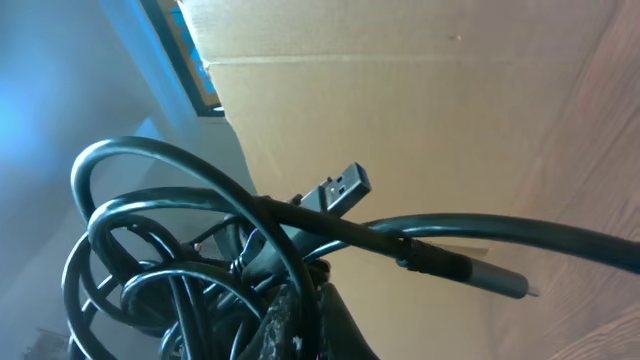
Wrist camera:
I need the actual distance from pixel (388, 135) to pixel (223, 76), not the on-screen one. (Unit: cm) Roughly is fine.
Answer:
41 cm
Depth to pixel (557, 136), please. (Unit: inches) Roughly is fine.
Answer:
26 in
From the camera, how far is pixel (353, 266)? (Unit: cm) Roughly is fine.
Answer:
114 cm
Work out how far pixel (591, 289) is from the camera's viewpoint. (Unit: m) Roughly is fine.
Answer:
0.52 m
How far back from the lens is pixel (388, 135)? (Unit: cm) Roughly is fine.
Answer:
78 cm
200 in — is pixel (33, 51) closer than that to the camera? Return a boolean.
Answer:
true
